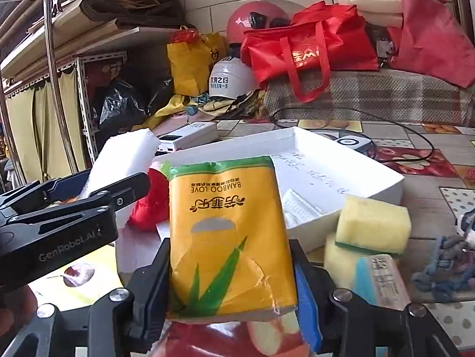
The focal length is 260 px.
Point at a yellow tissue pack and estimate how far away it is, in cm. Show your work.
Pixel: (230, 256)
Opposite edges: (170, 242), (287, 237)
Apparent size = √((287 - 170)² + (242 - 237)²) = 117 px
Real size ≈ 4.7 cm
Depth = focal length · real size / apparent size = 260 · 4.7 / 117 = 10.4 cm
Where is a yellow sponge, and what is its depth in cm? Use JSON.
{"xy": [375, 225], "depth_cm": 17.1}
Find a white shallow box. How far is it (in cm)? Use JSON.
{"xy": [320, 169], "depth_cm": 37.3}
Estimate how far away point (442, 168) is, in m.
0.329
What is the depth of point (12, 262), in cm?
8.2
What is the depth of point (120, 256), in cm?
19.7
